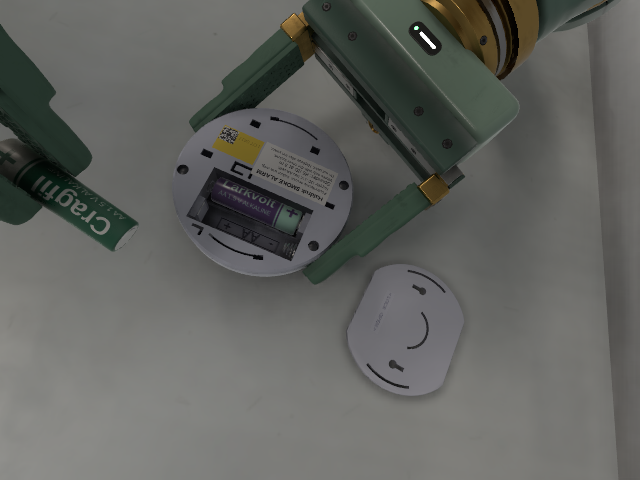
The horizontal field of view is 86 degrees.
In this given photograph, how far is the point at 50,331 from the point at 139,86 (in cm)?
17.3

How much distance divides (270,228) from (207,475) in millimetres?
139

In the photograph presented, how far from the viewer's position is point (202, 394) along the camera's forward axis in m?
0.197

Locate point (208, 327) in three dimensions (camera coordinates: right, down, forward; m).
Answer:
(-0.068, 0.053, 0.208)

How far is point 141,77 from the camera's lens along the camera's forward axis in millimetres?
250

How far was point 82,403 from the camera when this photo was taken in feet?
0.606

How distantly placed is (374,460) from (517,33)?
0.792ft

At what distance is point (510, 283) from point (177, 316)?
237mm

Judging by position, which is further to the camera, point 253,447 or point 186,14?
point 186,14

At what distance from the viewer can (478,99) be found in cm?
15.8

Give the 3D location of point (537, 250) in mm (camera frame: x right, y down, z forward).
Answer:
(173, 8, 272)

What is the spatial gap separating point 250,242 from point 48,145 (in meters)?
0.100

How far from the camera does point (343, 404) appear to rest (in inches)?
8.27

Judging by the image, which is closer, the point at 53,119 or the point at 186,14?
the point at 53,119

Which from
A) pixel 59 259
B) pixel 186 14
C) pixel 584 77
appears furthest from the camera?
pixel 584 77

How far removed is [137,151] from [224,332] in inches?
5.37

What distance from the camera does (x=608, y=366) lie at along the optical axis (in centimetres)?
25.3

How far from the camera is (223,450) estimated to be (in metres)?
0.191

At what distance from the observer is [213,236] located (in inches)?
6.80

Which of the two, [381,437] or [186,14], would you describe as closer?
[381,437]

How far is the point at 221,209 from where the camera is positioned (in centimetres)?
19.1

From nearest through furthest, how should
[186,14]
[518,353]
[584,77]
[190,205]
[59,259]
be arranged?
[190,205] < [59,259] < [518,353] < [186,14] < [584,77]

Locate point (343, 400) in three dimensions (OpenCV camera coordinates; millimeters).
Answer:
(15, 99, 211)
